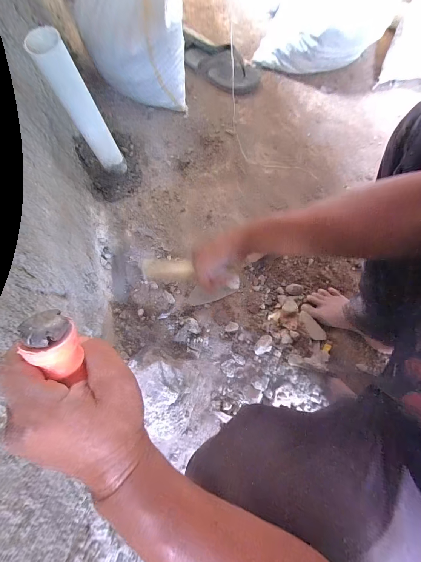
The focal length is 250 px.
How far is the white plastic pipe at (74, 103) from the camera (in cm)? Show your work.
Edge pixels: (33, 29), (126, 170)
True span ~ 36.6 cm
Span in the image = sqrt((126 - 33)**2 + (170 - 29)**2) = 169 px
Distance from the camera = focal length * true span / span in the image = 250 * 36.6 / 169 = 54.1 cm
